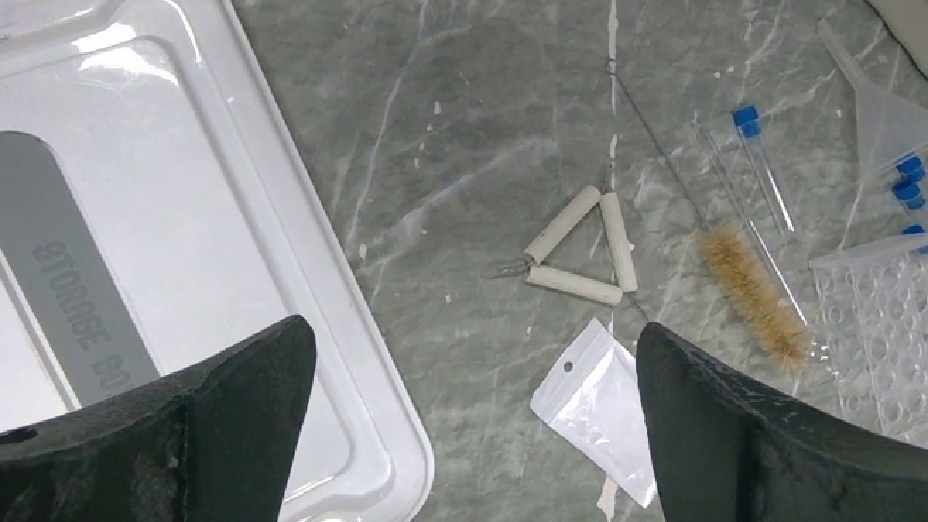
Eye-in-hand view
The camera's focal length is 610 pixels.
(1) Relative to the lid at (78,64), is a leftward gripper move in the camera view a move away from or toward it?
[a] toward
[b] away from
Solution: a
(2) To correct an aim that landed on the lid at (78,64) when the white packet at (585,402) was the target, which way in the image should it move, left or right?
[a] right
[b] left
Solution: a
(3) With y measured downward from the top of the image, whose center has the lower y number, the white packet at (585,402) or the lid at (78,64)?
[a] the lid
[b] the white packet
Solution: a
